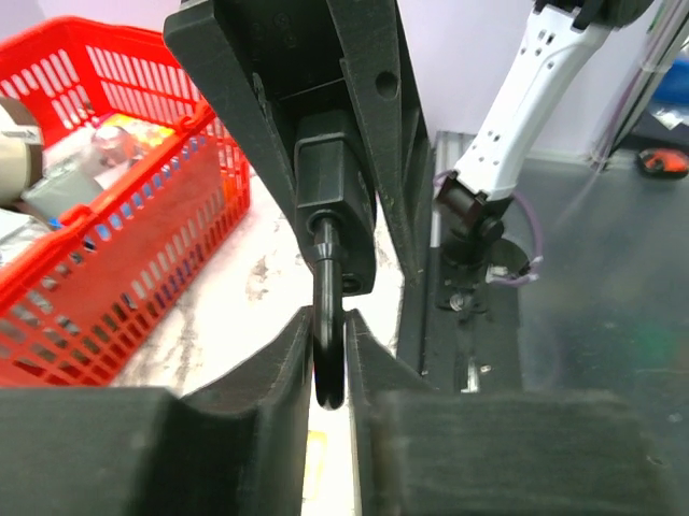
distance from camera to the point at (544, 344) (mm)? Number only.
544
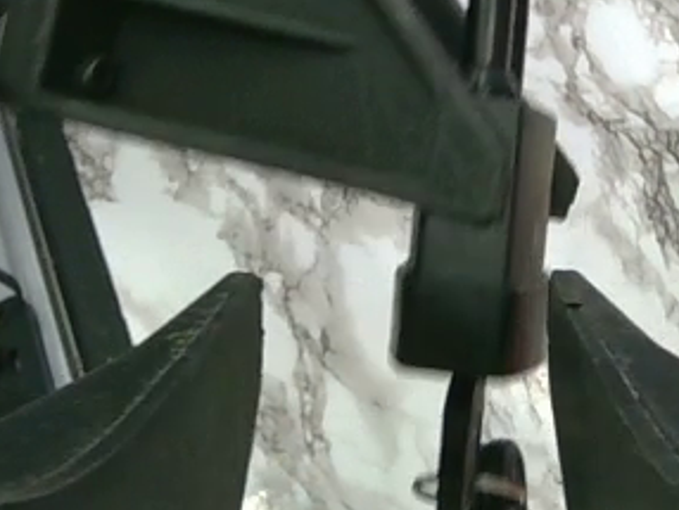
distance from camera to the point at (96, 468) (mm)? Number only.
80
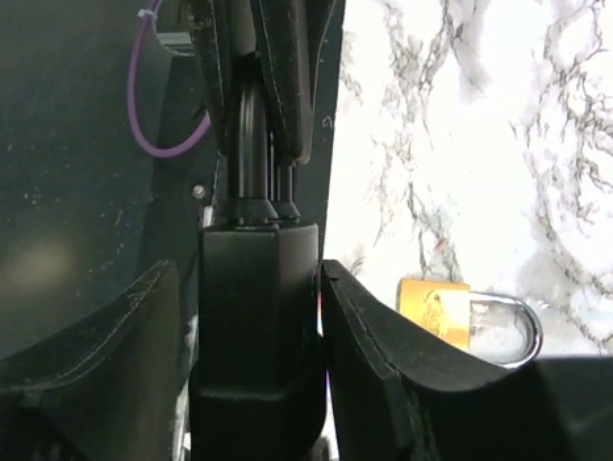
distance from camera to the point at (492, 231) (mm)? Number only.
410
